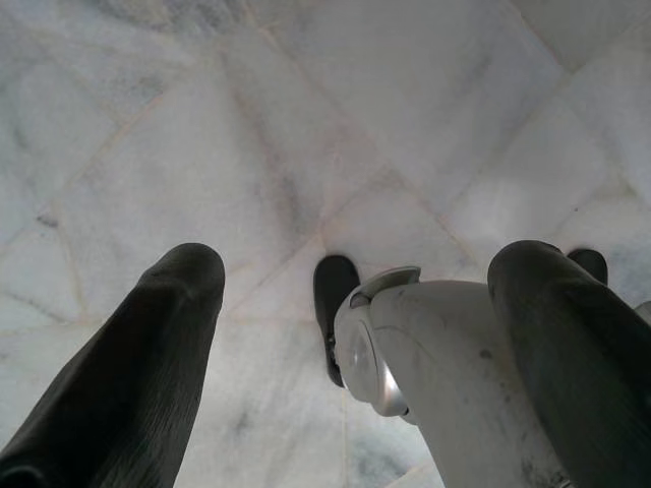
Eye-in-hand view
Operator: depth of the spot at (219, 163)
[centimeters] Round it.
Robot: about 59 centimeters
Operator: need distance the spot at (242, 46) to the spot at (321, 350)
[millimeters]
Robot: about 447 millimeters
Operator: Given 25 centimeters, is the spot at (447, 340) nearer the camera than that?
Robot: yes
